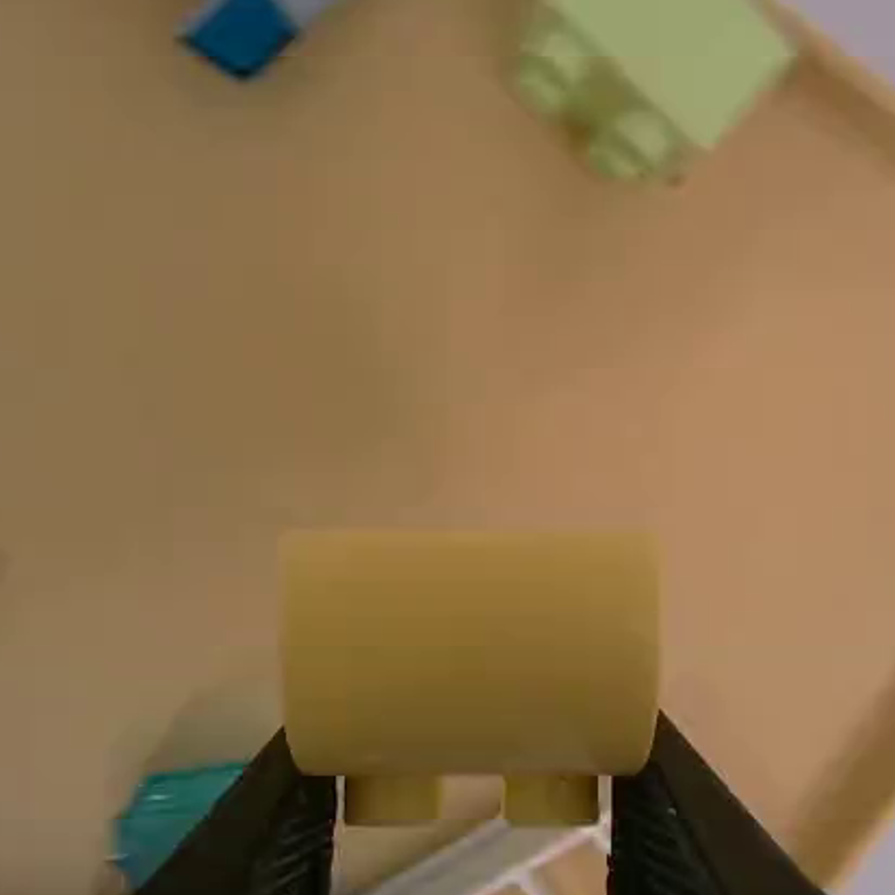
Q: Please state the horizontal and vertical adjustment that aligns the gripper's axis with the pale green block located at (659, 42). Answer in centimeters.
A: Right by 2.6 cm; up by 7.2 cm.
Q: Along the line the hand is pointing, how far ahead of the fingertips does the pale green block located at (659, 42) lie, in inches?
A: 2.3 in.
